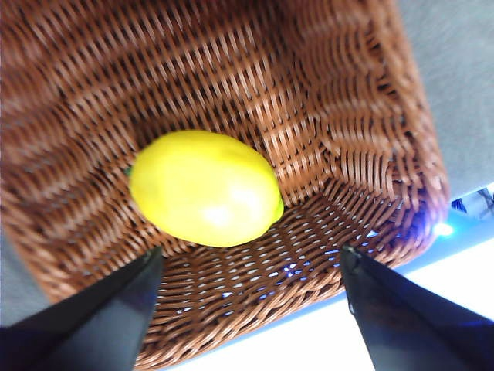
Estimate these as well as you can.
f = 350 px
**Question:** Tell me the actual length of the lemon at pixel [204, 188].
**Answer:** around 8.2 cm

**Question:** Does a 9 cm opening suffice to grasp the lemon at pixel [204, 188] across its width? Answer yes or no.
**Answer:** yes

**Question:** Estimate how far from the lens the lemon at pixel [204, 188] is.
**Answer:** around 16.5 cm

